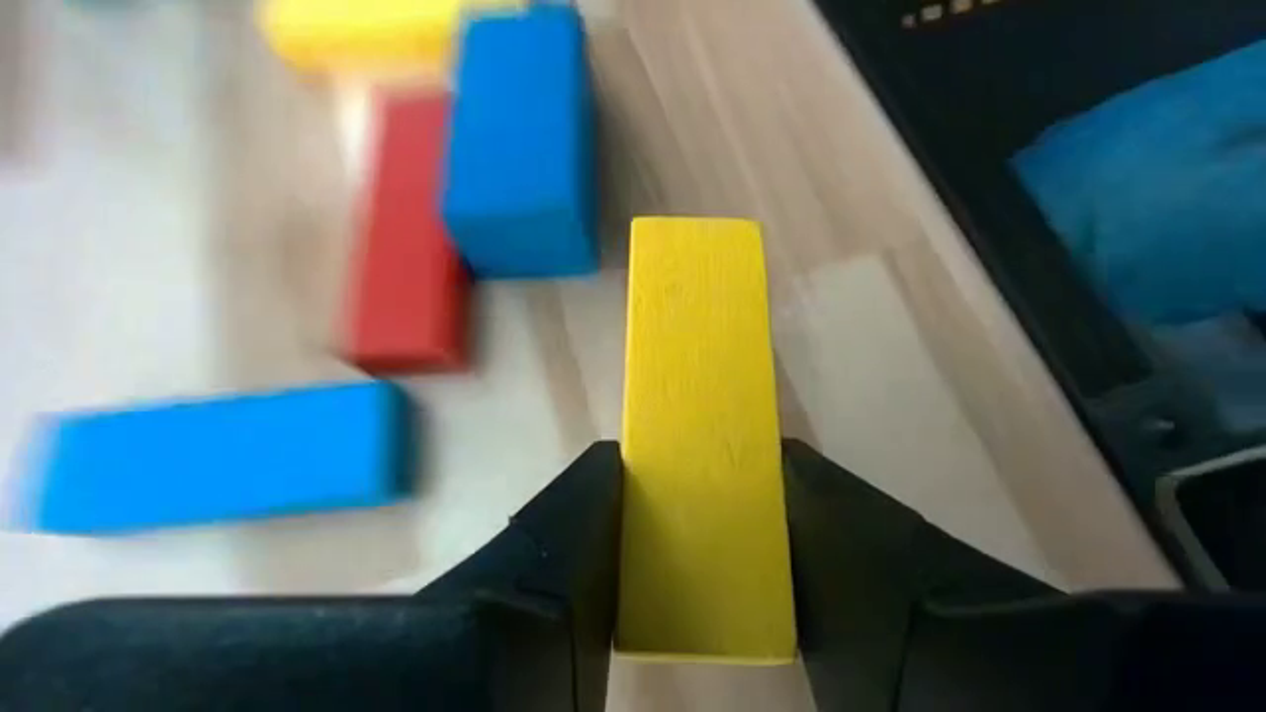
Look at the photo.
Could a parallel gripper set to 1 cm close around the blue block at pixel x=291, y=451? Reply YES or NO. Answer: NO.
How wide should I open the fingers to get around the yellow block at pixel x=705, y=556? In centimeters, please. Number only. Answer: 2.4
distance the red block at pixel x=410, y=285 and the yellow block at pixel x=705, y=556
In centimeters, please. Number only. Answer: 8.8
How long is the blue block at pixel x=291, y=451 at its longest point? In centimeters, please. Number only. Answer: 7.3
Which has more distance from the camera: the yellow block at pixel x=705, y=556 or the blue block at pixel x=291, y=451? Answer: blue block
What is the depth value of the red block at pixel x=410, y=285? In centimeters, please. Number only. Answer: 13.9
